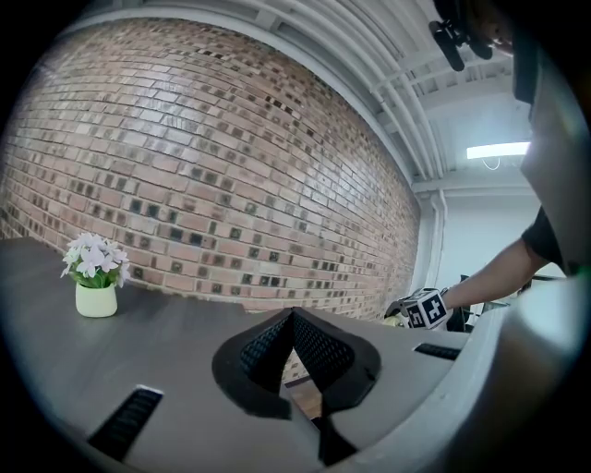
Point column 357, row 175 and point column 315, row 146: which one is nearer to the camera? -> point column 315, row 146
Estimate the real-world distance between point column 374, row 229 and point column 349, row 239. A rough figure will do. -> about 0.38 metres
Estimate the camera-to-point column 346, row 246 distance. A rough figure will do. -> about 0.93 metres
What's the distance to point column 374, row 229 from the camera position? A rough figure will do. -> about 1.14 metres
